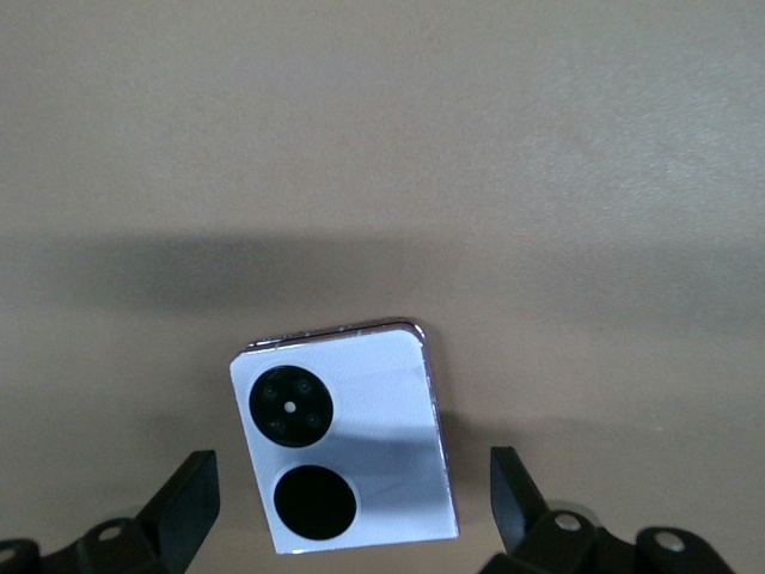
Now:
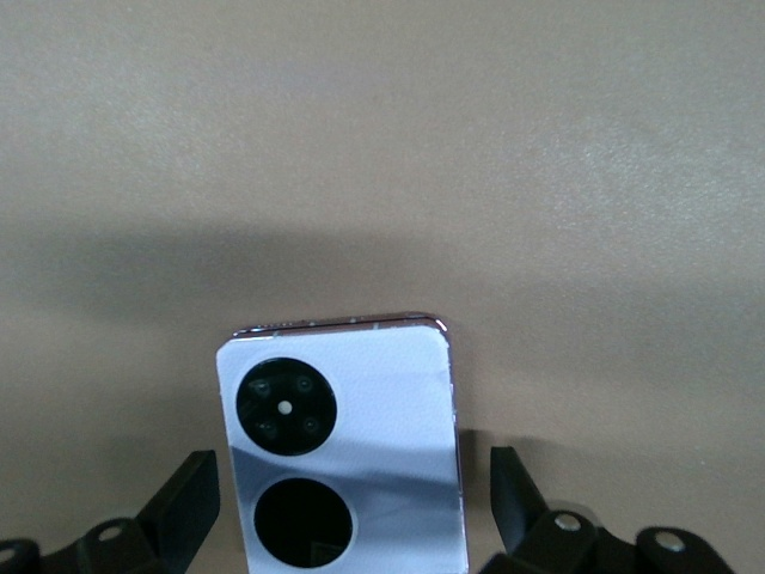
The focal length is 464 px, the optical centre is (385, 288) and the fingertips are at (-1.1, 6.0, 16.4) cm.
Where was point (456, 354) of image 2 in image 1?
[433, 350]
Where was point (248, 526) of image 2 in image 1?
[269, 508]
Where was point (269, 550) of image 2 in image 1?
[289, 527]
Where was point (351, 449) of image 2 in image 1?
[348, 438]
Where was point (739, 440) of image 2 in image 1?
[689, 406]
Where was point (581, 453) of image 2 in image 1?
[551, 428]
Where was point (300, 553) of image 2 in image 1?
[315, 528]
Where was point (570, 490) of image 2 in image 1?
[545, 461]
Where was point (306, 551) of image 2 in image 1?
[320, 526]
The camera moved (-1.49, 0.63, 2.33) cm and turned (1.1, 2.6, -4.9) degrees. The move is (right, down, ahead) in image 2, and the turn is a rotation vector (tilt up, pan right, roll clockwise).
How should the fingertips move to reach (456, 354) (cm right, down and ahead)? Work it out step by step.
Match in image 1: (433, 350)
Lens distortion: small
With the camera's turn undone = (433, 350) rotated by (-1.1, -2.6, 4.9) degrees = (406, 362)
Parallax in x = 406 - 456 = -50 px
Pixels from centre = 406 - 385 = 21 px
Depth = (focal length * move right - pixels from centre * move ahead) / parallax = (464 * (-1.49) - 21 * 2.33) / (-50) = (-691.36 - 48.93) / (-50) = -740.29 / (-50) = 14.8 cm
Right of the camera = (x - centre x) * depth / focal length = (456 - 385) * 14.8 / 464 = 2.3 cm
Down from the camera = (y - centre y) * depth / focal length = (354 - 288) * 14.8 / 464 = 2.1 cm
Offset = (right, down, depth) - fingertips = (2.3, 2.1, 14.8) - (-1.1, 6.0, 16.4) = (3.4, -3.9, -1.6) cm
Between the fingers? no
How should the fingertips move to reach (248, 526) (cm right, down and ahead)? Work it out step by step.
Match in image 1: (269, 508)
Lens distortion: small
With the camera's turn undone = (269, 508) rotated by (-1.1, -2.6, 4.9) degrees = (226, 510)
Parallax in x = 226 - 248 = -22 px
Pixels from centre = 226 - 385 = -159 px
Depth = (focal length * move right - pixels from centre * move ahead) / parallax = (464 * (-1.49) - (-159) * 2.33) / (-22) = (-691.36 - (-370.47)) / (-22) = -320.89 / (-22) = 14.6 cm
Right of the camera = (x - centre x) * depth / focal length = (248 - 385) * 14.6 / 464 = -4.3 cm
Down from the camera = (y - centre y) * depth / focal length = (526 - 288) * 14.6 / 464 = 7.5 cm
Offset = (right, down, depth) - fingertips = (-4.3, 7.5, 14.6) - (-1.1, 6.0, 16.4) = (-3.2, 1.5, -1.8) cm
Between the fingers? maybe
